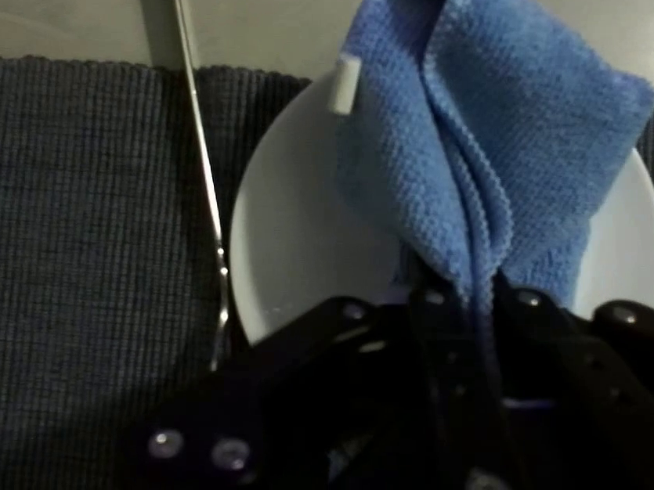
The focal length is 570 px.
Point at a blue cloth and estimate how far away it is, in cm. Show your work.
Pixel: (490, 131)
Opposite edges: (345, 41), (588, 221)
Apparent span = sqrt((588 - 345)**2 + (221 - 41)**2) = 302 px
Physical span ~ 8.2 cm
Depth = focal length * physical span / apparent span = 570 * 8.2 / 302 = 15.5 cm
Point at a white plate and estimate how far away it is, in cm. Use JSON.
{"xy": [308, 254], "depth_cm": 18.7}
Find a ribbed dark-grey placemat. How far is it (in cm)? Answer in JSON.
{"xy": [34, 299], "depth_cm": 19.3}
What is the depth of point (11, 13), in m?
0.204
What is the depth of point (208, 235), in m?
0.194
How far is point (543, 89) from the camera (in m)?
0.143
